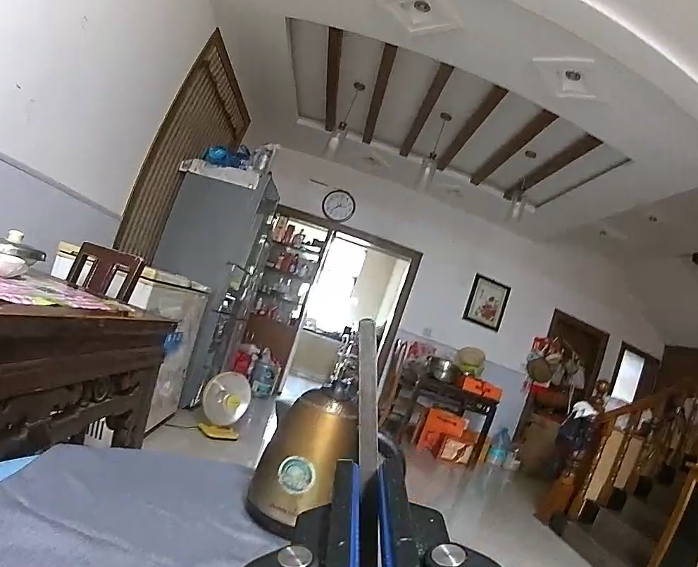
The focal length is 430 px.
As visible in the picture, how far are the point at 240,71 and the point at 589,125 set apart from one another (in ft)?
9.046

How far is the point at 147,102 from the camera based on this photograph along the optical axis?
86.63 inches

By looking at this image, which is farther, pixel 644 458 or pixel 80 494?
pixel 644 458

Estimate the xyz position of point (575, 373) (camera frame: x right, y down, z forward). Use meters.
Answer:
(2.911, 1.063, 4.936)

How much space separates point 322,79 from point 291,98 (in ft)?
1.567

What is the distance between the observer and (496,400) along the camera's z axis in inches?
160.61

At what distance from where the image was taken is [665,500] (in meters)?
2.336

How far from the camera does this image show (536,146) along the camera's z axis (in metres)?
3.243

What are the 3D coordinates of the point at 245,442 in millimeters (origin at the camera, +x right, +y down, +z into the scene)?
(-691, 1027, 2650)

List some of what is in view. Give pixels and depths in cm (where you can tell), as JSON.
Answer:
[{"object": "thin metal utensil handle", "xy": [365, 399]}, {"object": "brass kettle", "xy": [313, 456], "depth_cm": 55.3}, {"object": "grey-clothed table", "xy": [31, 554], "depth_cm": 27.3}]

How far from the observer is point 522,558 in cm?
199.0

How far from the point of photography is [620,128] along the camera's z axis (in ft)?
7.696

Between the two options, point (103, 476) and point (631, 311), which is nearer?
point (103, 476)

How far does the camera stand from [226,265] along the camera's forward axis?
301.1 cm

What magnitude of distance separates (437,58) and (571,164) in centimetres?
150.3

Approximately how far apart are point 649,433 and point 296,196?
431.7cm

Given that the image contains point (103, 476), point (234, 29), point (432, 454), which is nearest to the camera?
point (103, 476)

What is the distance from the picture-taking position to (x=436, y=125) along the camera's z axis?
11.693 ft
